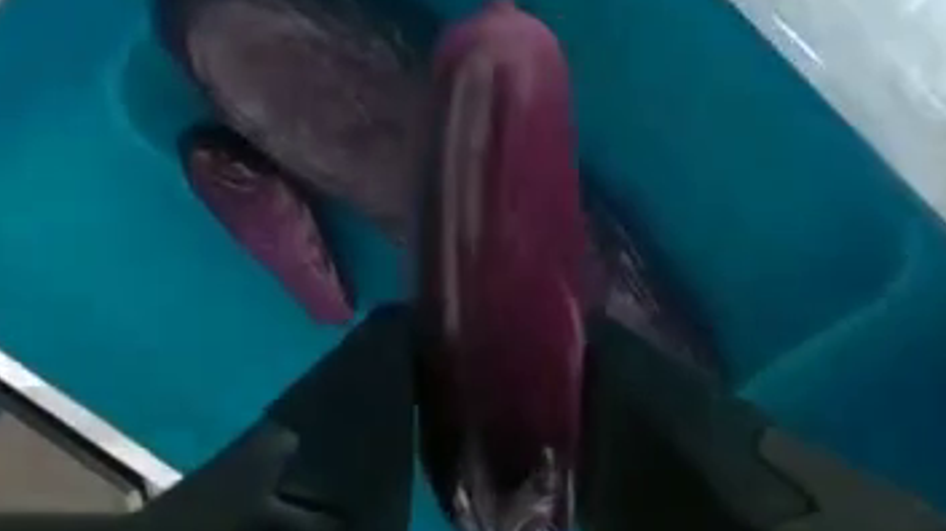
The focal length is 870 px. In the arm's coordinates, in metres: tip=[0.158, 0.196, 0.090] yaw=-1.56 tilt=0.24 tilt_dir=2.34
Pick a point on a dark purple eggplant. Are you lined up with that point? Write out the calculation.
Dark purple eggplant: at (502, 264)
Where the gripper would land: (494, 334)
Error right in the picture ~ 0.001 m
Error up in the picture ~ 0.019 m
Picture right, in the arm's axes = (cos(yaw), sin(yaw)) = (cos(-1.56), sin(-1.56)) = (0.011, -1.000)
Picture up, in the arm's axes = (-sin(yaw), cos(yaw)) = (1.000, 0.011)
Move = error right * picture right + error up * picture up = 0.001 * (0.011, -1.000) + 0.019 * (1.000, 0.011) = (0.019, -0.001) m
Goal = tip + move = (0.158, 0.196) + (0.019, -0.001) = (0.177, 0.195) m
Length of the move = sqrt(0.019**2 + (-0.001)**2) = 0.019 m
Lined up (within 0.02 m)? 0.019 < 0.02, so yes
